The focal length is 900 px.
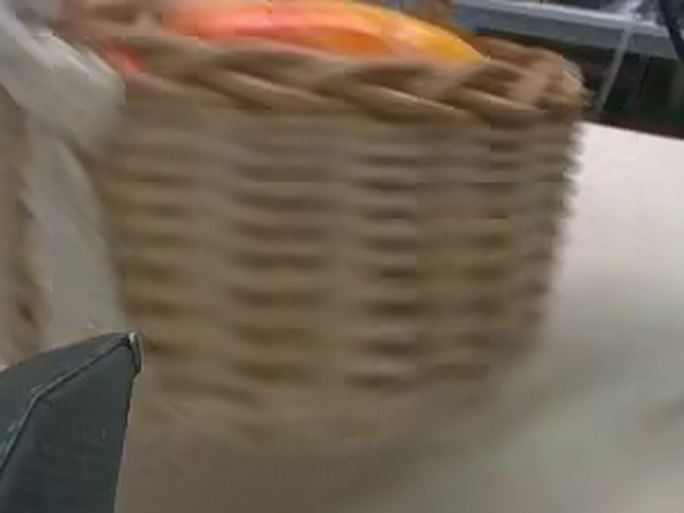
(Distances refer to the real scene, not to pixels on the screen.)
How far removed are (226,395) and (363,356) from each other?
3.7cm

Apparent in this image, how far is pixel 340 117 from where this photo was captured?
0.210 meters

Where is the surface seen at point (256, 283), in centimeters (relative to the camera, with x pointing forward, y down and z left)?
(22.5, 0.7, 2.1)

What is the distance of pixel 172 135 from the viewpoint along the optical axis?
20.8 cm

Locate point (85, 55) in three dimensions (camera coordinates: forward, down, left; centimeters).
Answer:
(20.4, -4.5, 5.7)

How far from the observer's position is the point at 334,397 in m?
0.242

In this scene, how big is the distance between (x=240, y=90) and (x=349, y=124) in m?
0.026

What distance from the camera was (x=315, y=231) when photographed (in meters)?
0.221

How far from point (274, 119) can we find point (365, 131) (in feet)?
0.071

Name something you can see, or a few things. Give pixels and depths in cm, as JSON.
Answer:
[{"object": "basket", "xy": [302, 233], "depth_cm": 22.1}]

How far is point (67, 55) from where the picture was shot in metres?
0.201

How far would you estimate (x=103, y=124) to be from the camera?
0.205 metres

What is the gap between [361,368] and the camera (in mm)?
239

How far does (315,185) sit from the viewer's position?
216mm

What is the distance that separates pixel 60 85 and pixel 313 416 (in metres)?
0.106
